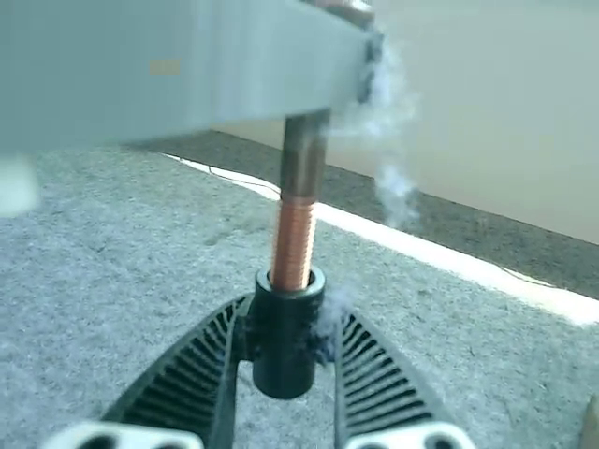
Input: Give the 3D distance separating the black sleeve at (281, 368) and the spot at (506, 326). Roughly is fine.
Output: 0.25 meters
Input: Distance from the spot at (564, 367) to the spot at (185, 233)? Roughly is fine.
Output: 0.32 meters
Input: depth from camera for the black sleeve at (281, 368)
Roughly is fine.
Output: 0.11 meters
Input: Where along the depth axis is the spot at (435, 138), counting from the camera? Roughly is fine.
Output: 0.47 meters
